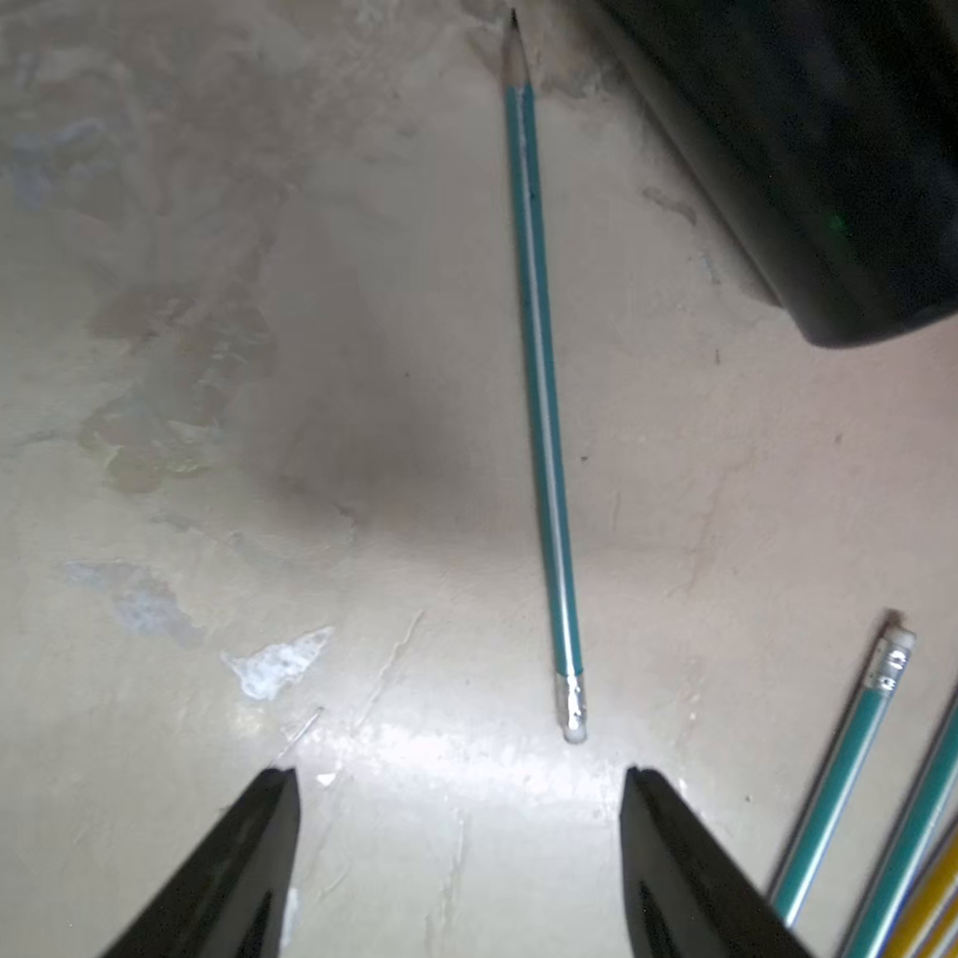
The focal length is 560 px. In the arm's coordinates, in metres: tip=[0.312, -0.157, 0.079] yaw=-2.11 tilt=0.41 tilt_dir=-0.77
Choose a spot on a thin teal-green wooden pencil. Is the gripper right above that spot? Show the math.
Thin teal-green wooden pencil: at (543, 387)
Going straight down, the gripper lands at: (447, 658)
Offset right in the picture: about 0.026 m
Offset up in the picture: about 0.071 m
Picture right, in the arm's axes = (cos(yaw), sin(yaw)) = (cos(-2.11), sin(-2.11)) = (-0.513, -0.858)
Picture up, in the arm's axes = (-sin(yaw), cos(yaw)) = (0.858, -0.513)
Move = offset right * picture right + offset up * picture up = 0.026 * (-0.513, -0.858) + 0.071 * (0.858, -0.513) = (0.048, -0.059) m
Goal = tip + move = (0.312, -0.157) + (0.048, -0.059) = (0.360, -0.216) m
Length of the move = sqrt(0.048^2 + (-0.059)^2) = 0.076 m
Lined up (within 0.02 m)? 0.076 >= 0.02, so no
